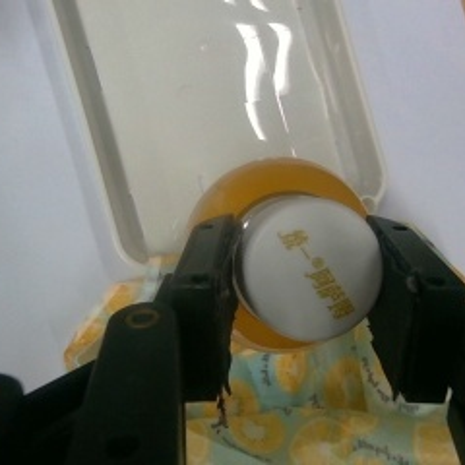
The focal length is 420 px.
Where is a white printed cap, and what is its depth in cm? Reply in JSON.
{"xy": [309, 268], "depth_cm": 9.3}
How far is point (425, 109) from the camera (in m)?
0.371
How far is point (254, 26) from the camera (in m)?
0.336
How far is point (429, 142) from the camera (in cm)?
37.1
